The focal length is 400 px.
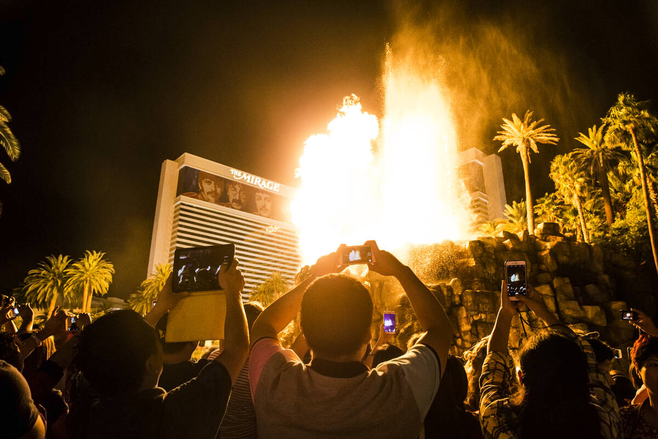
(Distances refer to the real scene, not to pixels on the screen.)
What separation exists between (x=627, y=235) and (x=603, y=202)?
1138 cm

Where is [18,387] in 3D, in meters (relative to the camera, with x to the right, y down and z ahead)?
(-2.08, 1.12, 2.70)

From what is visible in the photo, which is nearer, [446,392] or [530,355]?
[530,355]

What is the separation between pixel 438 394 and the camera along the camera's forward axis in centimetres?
329

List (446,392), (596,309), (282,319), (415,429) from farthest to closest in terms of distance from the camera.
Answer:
(596,309) > (446,392) > (282,319) > (415,429)

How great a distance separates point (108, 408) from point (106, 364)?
246 millimetres

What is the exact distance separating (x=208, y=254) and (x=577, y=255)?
104 ft

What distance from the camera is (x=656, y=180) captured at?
37.5 meters

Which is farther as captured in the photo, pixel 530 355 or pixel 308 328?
pixel 530 355

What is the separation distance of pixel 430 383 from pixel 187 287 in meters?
1.80

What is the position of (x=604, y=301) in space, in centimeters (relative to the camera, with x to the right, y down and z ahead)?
(1782, 530, 2603)

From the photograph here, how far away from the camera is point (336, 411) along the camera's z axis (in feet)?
6.34

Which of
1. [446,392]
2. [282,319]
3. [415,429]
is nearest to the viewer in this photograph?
[415,429]

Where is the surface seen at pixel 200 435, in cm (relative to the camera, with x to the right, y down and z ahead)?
(-72, 121, 225)

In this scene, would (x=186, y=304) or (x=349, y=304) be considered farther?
(x=186, y=304)

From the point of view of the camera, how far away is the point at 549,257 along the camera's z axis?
2761 centimetres

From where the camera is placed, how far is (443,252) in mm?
28984

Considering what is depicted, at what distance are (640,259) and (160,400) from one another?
43399 mm

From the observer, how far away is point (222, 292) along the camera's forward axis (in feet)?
9.14

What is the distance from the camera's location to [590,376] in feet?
8.87

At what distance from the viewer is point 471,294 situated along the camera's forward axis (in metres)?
24.5

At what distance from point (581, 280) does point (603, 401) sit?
30.6 m

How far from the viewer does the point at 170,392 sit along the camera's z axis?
7.71ft
